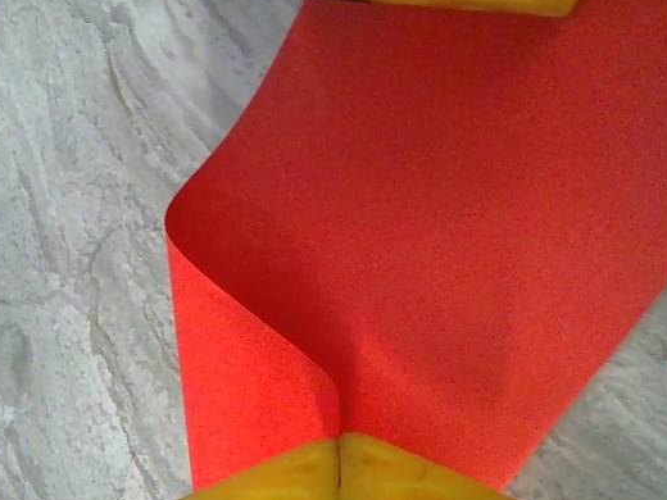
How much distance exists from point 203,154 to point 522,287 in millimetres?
91

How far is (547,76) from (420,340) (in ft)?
0.168

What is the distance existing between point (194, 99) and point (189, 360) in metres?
0.071

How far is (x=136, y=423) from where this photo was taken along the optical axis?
141mm

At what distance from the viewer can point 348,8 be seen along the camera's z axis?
0.108m

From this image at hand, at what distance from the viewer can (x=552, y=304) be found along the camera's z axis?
83 mm

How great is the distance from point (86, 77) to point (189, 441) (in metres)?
0.123

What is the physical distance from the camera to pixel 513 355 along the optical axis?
0.085m

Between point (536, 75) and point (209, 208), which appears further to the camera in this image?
point (209, 208)

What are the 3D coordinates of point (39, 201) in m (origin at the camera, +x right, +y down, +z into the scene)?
(-0.104, -0.017, 0.177)

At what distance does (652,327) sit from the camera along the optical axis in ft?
0.263

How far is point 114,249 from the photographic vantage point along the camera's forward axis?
0.153 m

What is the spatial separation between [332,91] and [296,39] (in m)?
0.019

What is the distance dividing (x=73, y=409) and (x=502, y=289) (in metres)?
0.140

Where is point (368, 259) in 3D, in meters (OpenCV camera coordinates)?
(0.007, 0.002, 0.100)

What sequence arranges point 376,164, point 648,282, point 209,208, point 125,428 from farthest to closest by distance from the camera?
1. point 125,428
2. point 209,208
3. point 376,164
4. point 648,282

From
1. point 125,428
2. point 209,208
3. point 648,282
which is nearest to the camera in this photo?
point 648,282

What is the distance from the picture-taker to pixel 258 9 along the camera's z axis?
0.130 m

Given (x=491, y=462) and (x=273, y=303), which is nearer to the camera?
(x=491, y=462)

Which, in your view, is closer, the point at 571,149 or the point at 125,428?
the point at 571,149

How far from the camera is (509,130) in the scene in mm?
89

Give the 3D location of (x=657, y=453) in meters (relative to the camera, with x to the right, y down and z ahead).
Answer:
(0.052, 0.033, 0.078)

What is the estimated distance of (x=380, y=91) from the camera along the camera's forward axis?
4.03 inches
